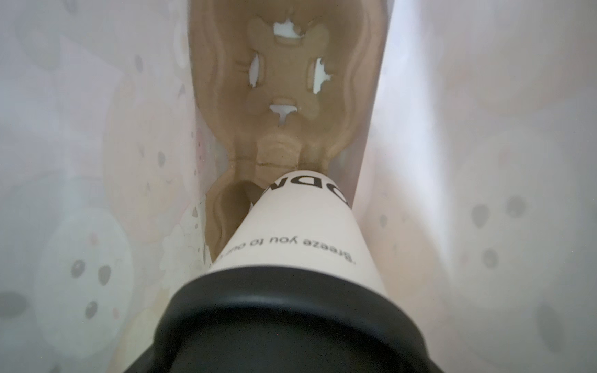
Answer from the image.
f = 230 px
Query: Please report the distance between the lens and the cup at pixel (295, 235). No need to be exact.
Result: about 7 cm
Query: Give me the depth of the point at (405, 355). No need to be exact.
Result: about 6 cm
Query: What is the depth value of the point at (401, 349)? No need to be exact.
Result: about 6 cm
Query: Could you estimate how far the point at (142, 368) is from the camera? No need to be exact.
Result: about 6 cm
